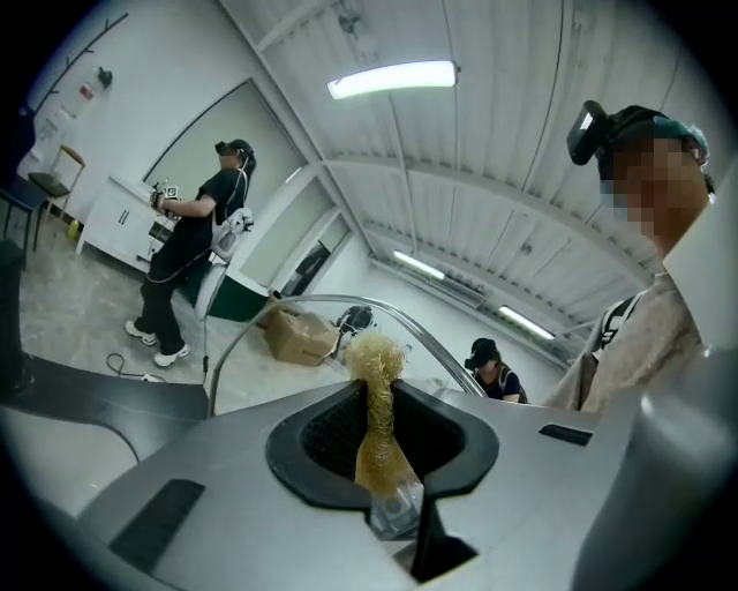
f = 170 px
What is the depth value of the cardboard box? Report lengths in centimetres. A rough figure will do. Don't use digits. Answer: two hundred six centimetres
